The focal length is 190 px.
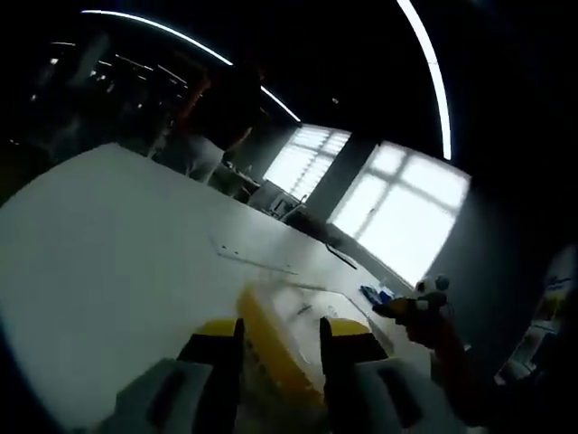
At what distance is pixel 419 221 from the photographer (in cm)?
200.8

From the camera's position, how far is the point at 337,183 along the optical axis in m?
3.058

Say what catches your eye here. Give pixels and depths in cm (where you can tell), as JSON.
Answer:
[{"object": "white table", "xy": [117, 244]}, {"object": "sheet", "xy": [257, 258], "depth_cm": 51.6}]

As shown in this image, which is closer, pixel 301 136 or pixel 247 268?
pixel 247 268

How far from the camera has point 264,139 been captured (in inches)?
205.63

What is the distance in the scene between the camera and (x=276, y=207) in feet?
10.181

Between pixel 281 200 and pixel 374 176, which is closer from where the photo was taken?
pixel 374 176

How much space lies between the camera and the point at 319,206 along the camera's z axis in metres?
3.187

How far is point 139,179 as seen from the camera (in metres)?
0.429

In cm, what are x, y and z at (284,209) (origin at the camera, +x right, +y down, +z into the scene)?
(-3.2, -30.7, 304.5)

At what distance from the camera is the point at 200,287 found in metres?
0.269

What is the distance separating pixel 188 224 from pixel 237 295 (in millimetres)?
226

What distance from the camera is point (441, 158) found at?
1884mm

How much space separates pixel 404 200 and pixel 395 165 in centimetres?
59.5

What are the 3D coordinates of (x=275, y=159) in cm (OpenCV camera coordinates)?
(-27.6, -172.4, 455.9)

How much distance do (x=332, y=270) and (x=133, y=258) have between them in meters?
0.865

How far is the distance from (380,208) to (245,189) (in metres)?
2.175
